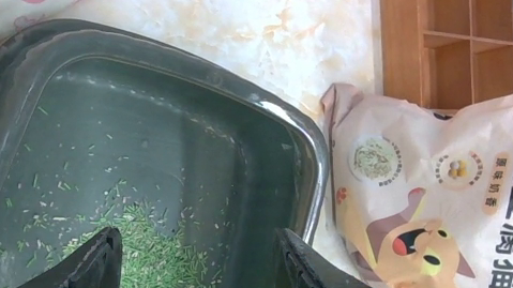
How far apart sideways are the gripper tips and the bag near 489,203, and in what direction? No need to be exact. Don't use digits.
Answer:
right: twenty-four centimetres
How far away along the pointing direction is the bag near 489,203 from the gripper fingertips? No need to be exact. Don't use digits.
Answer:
fifteen centimetres
